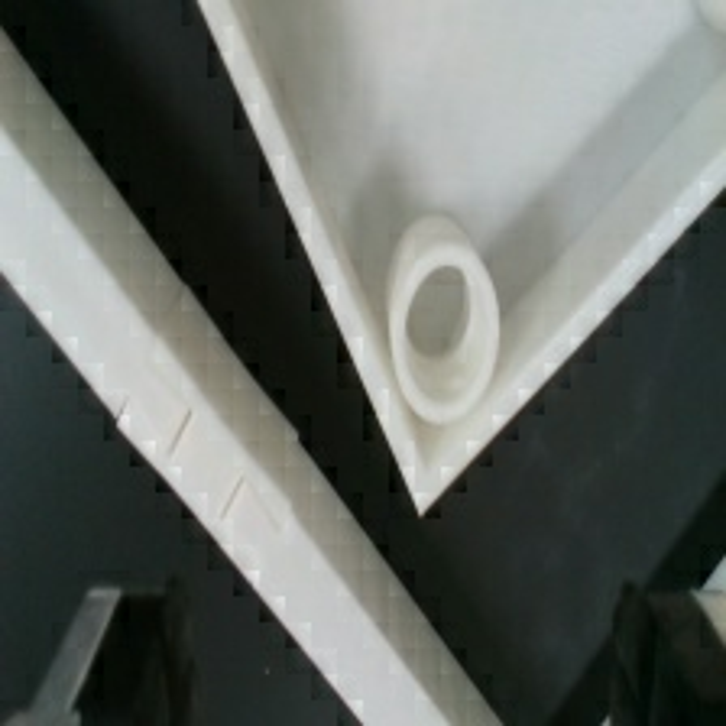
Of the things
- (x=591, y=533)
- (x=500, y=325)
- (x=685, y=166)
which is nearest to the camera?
(x=685, y=166)

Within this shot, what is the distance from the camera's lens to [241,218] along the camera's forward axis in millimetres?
175

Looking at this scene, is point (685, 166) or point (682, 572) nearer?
point (685, 166)

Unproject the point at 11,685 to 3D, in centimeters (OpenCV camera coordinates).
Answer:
(-14.6, 7.6, 20.9)

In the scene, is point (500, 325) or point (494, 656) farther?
point (494, 656)

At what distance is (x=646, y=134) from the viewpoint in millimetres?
173

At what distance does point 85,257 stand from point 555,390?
160 millimetres

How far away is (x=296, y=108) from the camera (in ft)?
0.544

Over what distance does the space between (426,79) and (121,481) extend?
0.454 feet

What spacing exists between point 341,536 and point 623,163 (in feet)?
0.395

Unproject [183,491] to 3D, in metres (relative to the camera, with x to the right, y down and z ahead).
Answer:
(-0.059, 0.024, 0.164)

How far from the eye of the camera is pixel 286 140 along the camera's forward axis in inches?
5.66

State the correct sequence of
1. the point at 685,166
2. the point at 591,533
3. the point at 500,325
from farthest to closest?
the point at 591,533
the point at 500,325
the point at 685,166

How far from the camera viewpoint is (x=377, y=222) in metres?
0.175

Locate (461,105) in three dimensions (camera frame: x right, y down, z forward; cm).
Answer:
(3.1, -4.7, 16.8)

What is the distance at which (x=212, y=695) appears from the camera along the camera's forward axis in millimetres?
214

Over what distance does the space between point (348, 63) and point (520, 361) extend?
77mm

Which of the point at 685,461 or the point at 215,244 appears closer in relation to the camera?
the point at 215,244

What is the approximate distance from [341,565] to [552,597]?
0.303ft

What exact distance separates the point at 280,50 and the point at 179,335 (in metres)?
0.060

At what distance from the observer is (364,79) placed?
0.542 feet

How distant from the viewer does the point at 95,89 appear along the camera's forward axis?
0.164 meters

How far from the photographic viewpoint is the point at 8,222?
0.146 meters
